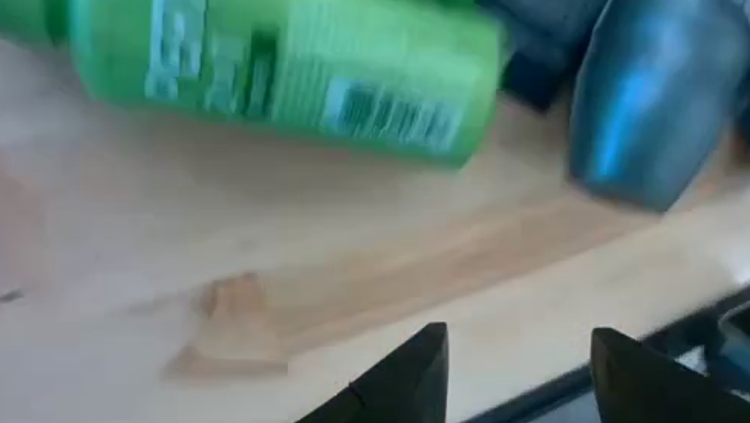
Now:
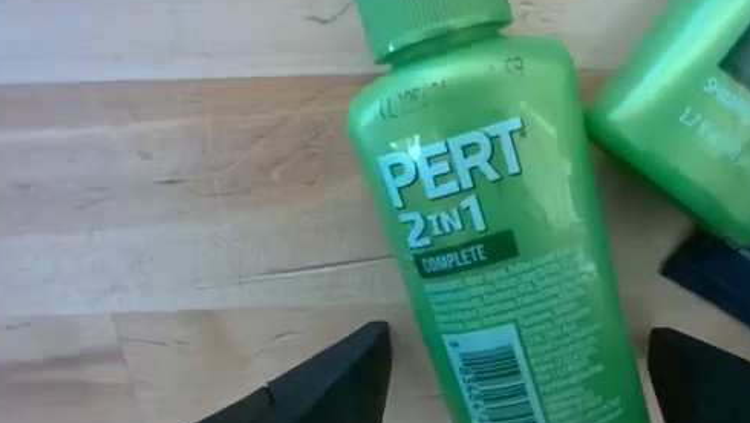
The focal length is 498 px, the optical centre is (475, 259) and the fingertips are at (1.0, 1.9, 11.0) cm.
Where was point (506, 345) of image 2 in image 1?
[346, 90]
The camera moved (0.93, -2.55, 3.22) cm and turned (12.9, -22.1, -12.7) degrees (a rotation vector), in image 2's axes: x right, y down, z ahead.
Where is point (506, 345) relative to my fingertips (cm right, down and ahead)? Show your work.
Match in image 1: (346, 90)
Lens distortion: small
With the camera's turn undone = (346, 90) rotated by (-12.9, 22.1, 12.7) degrees = (568, 208)
Disparity in y = 208 - 345 = -137 px
Pixels from centre = 208 - 259 = -51 px
Depth = (focal length · move down - pixels from centre · move ahead) / disparity = (498 · (-2.55) - (-51) · 3.22) / (-137) = (-1269.9 - (-164.22)) / (-137) = -1105.68 / (-137) = 8.1 cm
Right of the camera = (x - centre x) · depth / focal length = (506 - 475) · 8.1 / 498 = 0.5 cm
Down from the camera = (y - centre y) · depth / focal length = (345 - 259) · 8.1 / 498 = 1.4 cm
From the fingertips = (right, down, depth) - fingertips = (0.5, 1.4, 8.1) - (1.0, 1.9, 11.0) = (-0.5, -0.5, -2.9) cm
Would closing now pinch that exact spot? maybe
